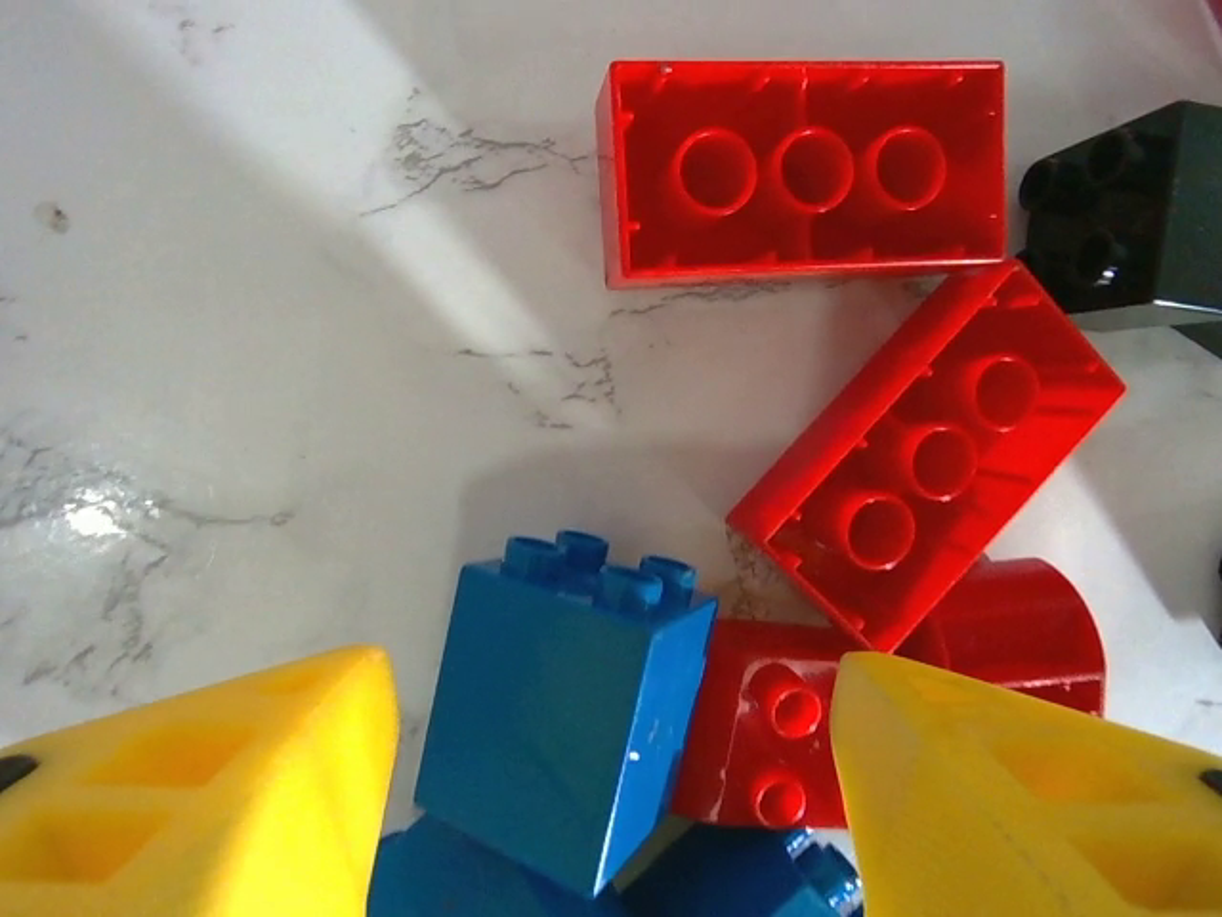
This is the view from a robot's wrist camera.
Does the blue lego at [575, 650] stay within the width that fits between gripper fingers opened to 1.8 centimetres? Answer: nope
For the small blue brick at [430, 870] to reach the location of the blue lego at [575, 650], what distances along the camera's left/right, up/down and forward/back are needed? In cm, please. Count right and down and forward as positive. Answer: 2.4, -3.9, -1.5
